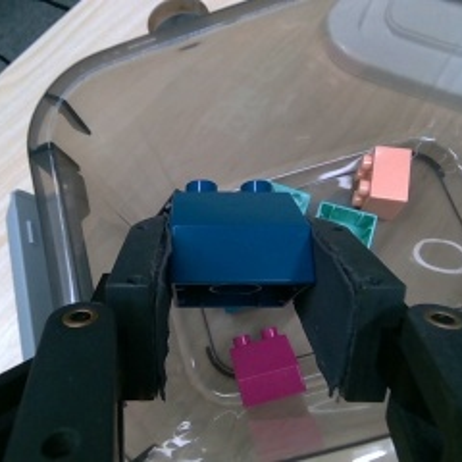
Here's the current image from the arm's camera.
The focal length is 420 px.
Operator: If a tool sweeps the dark blue brick near (235, 247) rightward in the camera image, does the dark blue brick near (235, 247) get closer to the salmon brick near (389, 178)?
Robot: yes
Operator: A curtain drawn across the picture starting from the left side would cover which first, the dark blue brick near (235, 247) or the salmon brick near (389, 178)?
Robot: the dark blue brick
Operator: Under the convention that brightness falls off with distance from the lens in a depth image, which object shows up more brightly, the dark blue brick near (235, 247) or the magenta brick near (264, 366)?
Robot: the dark blue brick
Operator: A rope from the camera is just long enough to reach the dark blue brick near (235, 247). Would it reach the salmon brick near (389, 178) too?
Robot: no
Operator: After a quarter turn clockwise of the image, which of the dark blue brick near (235, 247) or the magenta brick near (264, 366) lies closer to the right edge?
Robot: the dark blue brick
